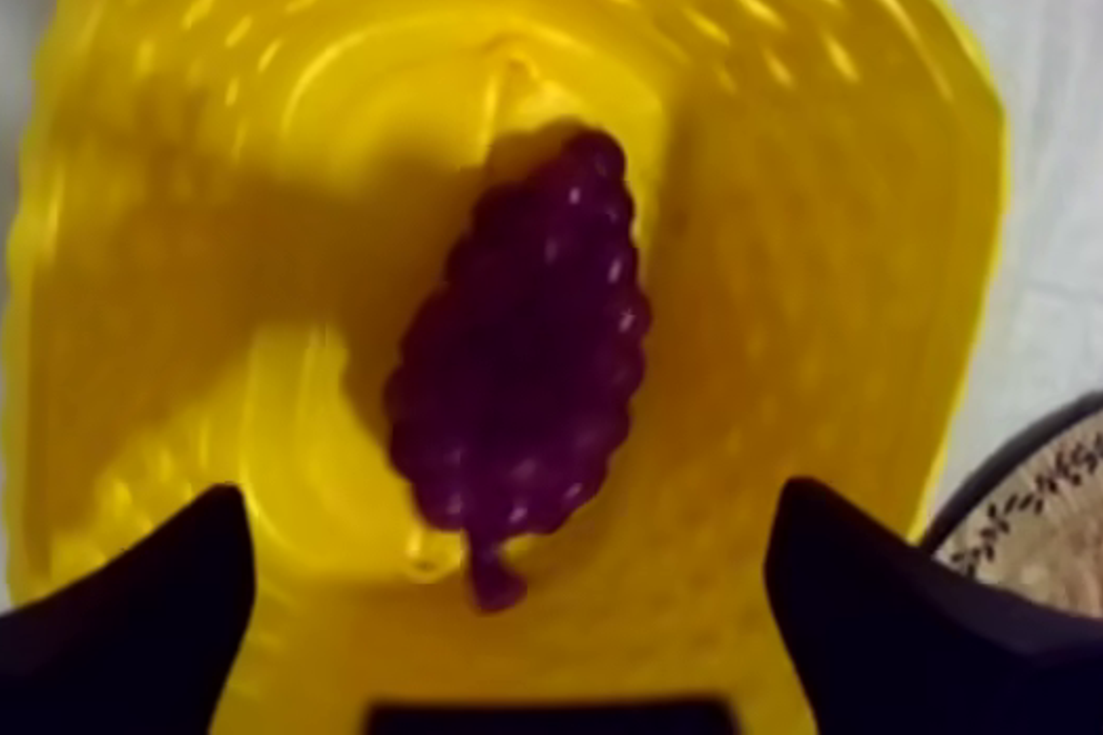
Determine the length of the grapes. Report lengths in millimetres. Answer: 122 mm
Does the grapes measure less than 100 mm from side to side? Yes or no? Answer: Yes
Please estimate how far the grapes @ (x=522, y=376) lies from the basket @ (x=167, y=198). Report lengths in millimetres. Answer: 110 mm
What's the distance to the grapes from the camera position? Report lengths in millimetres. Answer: 234 mm
